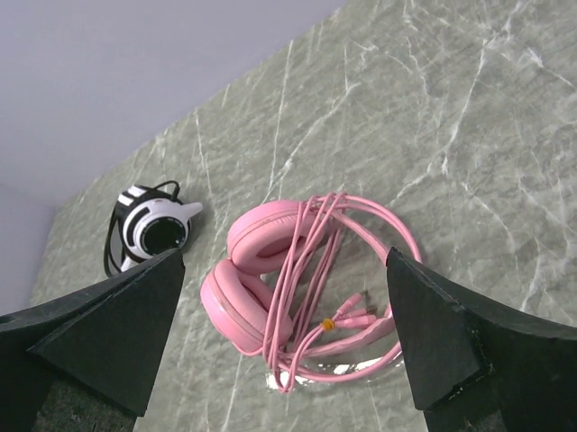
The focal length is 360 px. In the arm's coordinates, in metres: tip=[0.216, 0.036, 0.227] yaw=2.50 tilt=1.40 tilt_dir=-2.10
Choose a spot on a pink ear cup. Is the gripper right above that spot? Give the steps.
Pink ear cup: at (235, 297)
Spot straight below the gripper: (434, 332)
Offset right in the picture ≈ -0.158 m
Offset up in the picture ≈ 0.036 m
Picture right, in the arm's axes = (cos(yaw), sin(yaw)) = (cos(2.50), sin(2.50)) = (-0.801, 0.598)
Picture up, in the arm's axes = (-sin(yaw), cos(yaw)) = (-0.598, -0.801)
Move = offset right · picture right + offset up · picture up = -0.158 · (-0.801, 0.598) + 0.036 · (-0.598, -0.801) = (0.105, -0.123) m
Target = tip + move = (0.216, 0.036) + (0.105, -0.123) = (0.321, -0.087) m
Distance to move = √(0.105² + (-0.123)²) = 0.162 m
Lined up (within 0.02 m)? 0.162 ≥ 0.02, so no
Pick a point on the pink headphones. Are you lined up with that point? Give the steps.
Pink headphones: at (275, 238)
Spot straight below the gripper: (434, 332)
Offset right in the picture ≈ -0.115 m
Offset up in the picture ≈ 0.090 m
Picture right, in the arm's axes = (cos(yaw), sin(yaw)) = (cos(2.50), sin(2.50)) = (-0.801, 0.598)
Picture up, in the arm's axes = (-sin(yaw), cos(yaw)) = (-0.598, -0.801)
Move = offset right · picture right + offset up · picture up = -0.115 · (-0.801, 0.598) + 0.090 · (-0.598, -0.801) = (0.038, -0.141) m
Target = tip + move = (0.216, 0.036) + (0.038, -0.141) = (0.254, -0.105) m
Distance to move = √(0.038² + (-0.141)²) = 0.146 m
Lined up (within 0.02 m)? 0.146 ≥ 0.02, so no
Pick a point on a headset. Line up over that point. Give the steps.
Headset: at (153, 220)
Spot straight below the gripper: (434, 332)
Offset right in the picture ≈ -0.334 m
Offset up in the picture ≈ 0.172 m
Picture right, in the arm's axes = (cos(yaw), sin(yaw)) = (cos(2.50), sin(2.50)) = (-0.801, 0.598)
Picture up, in the arm's axes = (-sin(yaw), cos(yaw)) = (-0.598, -0.801)
Move = offset right · picture right + offset up · picture up = -0.334 · (-0.801, 0.598) + 0.172 · (-0.598, -0.801) = (0.165, -0.338) m
Target = tip + move = (0.216, 0.036) + (0.165, -0.338) = (0.381, -0.302) m
Distance to move = √(0.165² + (-0.338)²) = 0.376 m
Already lined up (within 0.02 m)? 0.376 ≥ 0.02, so no
